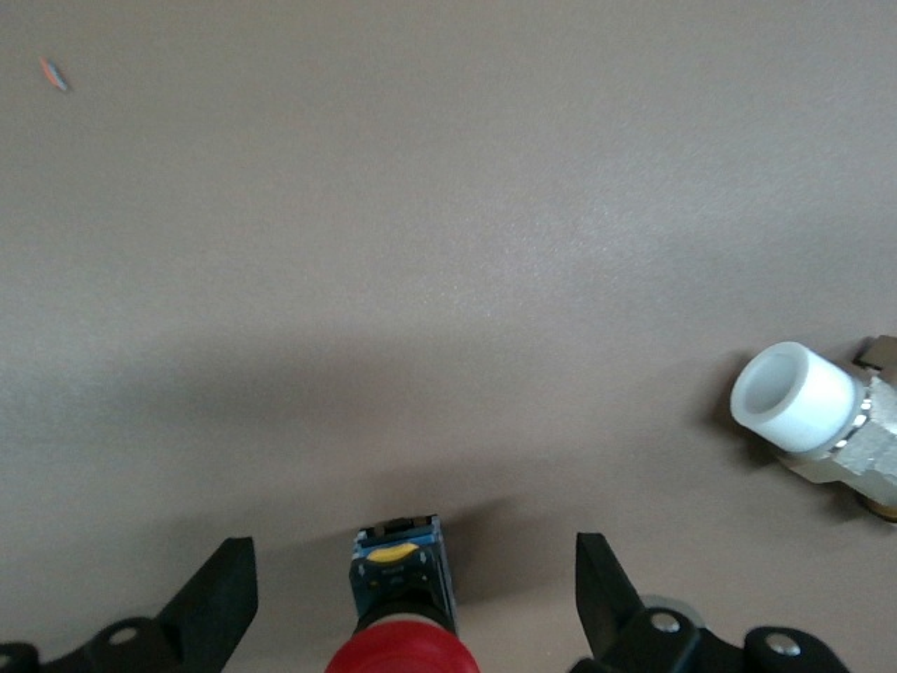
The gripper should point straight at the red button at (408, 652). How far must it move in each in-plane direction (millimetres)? left 0, down 11
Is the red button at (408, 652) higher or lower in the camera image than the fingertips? lower
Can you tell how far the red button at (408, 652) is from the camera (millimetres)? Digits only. 132
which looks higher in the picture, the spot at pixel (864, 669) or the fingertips the fingertips
